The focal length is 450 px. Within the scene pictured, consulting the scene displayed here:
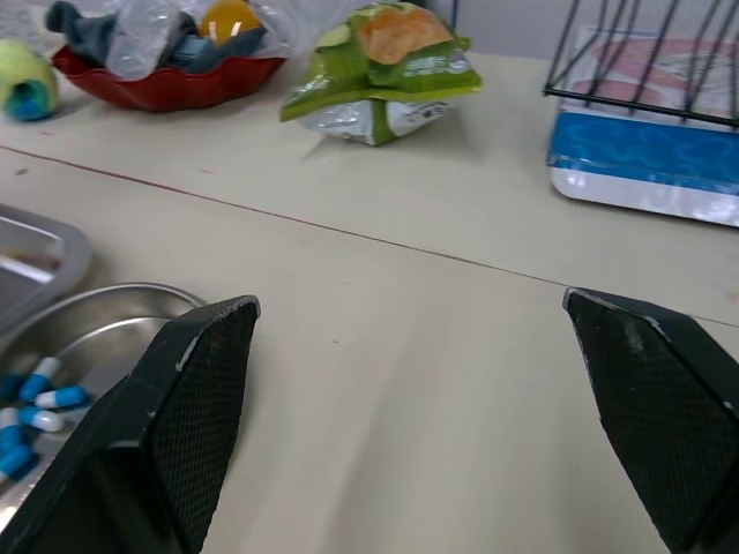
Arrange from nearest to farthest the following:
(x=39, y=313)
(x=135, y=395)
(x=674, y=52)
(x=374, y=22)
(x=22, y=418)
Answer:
1. (x=135, y=395)
2. (x=22, y=418)
3. (x=39, y=313)
4. (x=374, y=22)
5. (x=674, y=52)

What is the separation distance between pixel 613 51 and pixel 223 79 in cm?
34.2

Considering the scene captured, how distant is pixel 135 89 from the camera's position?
39.0 centimetres

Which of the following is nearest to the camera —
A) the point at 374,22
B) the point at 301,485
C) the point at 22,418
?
the point at 301,485

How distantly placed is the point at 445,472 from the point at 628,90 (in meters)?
0.31

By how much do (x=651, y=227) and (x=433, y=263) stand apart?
0.479ft

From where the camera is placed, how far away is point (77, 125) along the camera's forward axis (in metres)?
0.41

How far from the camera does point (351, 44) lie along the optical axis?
0.33m

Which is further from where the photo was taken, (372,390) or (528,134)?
(528,134)

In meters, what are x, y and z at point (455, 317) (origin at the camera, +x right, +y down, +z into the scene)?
(0.043, 0.020, 0.227)

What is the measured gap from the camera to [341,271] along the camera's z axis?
25.6cm

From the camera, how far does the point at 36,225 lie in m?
0.26

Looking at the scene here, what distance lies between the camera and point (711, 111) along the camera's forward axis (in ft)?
1.01

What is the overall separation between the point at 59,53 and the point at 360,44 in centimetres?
31.9

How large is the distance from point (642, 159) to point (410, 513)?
0.851 ft

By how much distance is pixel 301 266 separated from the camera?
0.854 feet

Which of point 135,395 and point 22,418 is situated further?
point 22,418

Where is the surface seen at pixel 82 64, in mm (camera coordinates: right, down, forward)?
(-279, -207, 433)

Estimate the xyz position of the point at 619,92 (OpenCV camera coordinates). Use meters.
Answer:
(0.183, -0.136, 0.328)

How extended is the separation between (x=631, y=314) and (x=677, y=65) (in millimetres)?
384

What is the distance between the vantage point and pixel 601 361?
0.09 metres

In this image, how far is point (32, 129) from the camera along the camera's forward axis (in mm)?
407

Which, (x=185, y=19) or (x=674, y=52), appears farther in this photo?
(x=185, y=19)
